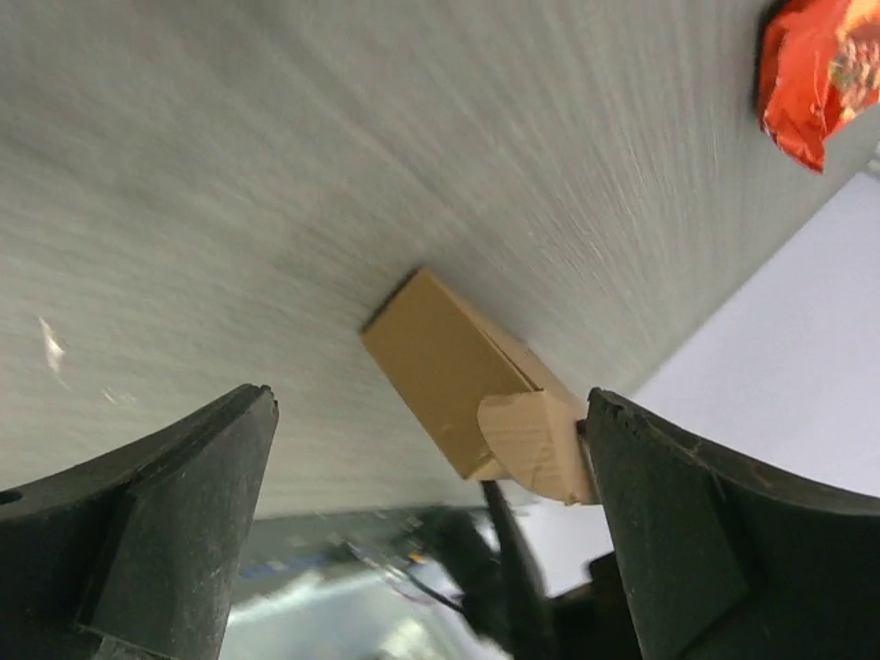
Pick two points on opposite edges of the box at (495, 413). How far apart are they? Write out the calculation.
Actual span ≈ 13.8 cm
Opposite edges: (382, 307), (591, 502)
Span in the image = √((591 - 382)² + (502 - 307)²) = 286 px
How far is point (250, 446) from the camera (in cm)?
13.2
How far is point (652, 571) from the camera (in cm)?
10.5
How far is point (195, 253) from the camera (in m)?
0.191
